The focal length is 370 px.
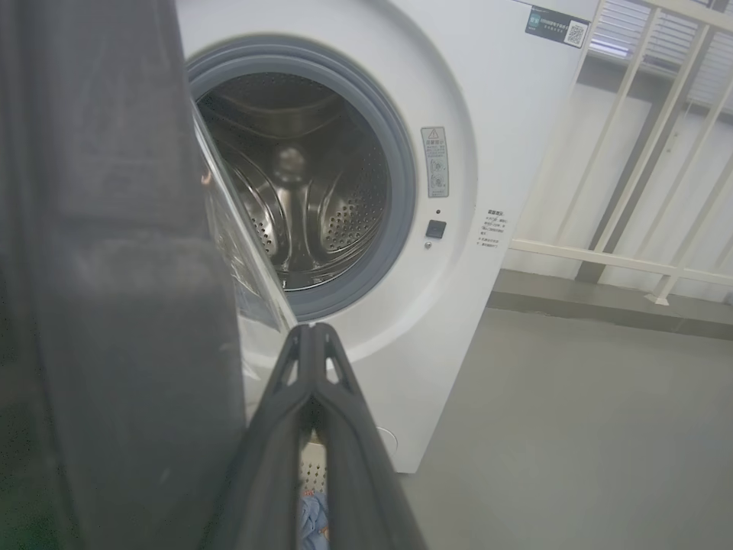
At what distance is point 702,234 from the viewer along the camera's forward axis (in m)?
1.549

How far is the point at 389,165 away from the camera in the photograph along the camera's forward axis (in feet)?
1.460

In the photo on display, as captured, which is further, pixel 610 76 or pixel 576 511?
pixel 610 76

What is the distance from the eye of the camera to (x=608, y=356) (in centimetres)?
127.0

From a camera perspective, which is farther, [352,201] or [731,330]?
[731,330]

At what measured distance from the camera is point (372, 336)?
530mm

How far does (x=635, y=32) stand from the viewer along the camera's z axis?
124.3 centimetres

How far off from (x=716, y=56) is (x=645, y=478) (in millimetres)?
1369

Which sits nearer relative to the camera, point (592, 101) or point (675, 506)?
point (675, 506)

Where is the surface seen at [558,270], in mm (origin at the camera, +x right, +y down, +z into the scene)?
(837, -17, 1747)

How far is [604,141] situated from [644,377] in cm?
78.2

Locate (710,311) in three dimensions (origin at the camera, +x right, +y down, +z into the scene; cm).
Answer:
(145.2, 15.6, 169.7)

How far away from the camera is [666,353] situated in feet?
4.549

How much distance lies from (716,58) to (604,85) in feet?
1.157

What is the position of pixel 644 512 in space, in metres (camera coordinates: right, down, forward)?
(0.522, 0.447, 0.718)

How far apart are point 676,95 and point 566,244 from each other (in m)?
0.594

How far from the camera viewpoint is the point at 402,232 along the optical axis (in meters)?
0.477

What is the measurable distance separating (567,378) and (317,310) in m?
0.894

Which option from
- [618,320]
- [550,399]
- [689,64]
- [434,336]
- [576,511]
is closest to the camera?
[434,336]

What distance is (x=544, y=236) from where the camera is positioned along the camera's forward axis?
1.569 m

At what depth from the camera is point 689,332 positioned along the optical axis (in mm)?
1584

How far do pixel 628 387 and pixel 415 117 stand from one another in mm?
1097

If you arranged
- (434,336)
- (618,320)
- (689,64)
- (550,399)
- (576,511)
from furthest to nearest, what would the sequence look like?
(618,320), (689,64), (550,399), (576,511), (434,336)
